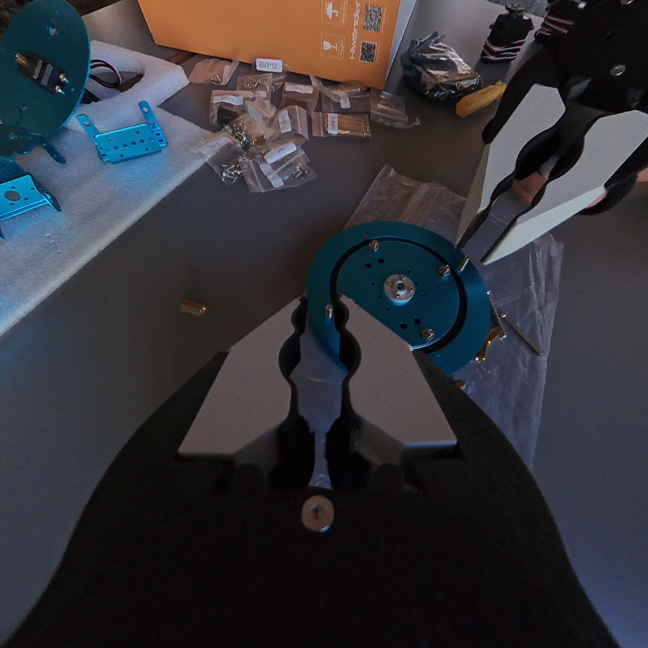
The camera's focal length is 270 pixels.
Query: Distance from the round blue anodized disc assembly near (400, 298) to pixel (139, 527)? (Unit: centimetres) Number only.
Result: 16
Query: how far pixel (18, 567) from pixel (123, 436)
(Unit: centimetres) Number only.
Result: 7
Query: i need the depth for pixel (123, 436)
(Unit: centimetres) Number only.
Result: 16
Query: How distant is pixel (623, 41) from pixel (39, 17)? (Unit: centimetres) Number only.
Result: 43
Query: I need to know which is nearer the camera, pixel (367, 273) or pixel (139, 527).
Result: pixel (139, 527)
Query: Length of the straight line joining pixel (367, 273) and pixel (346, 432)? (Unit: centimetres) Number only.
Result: 10
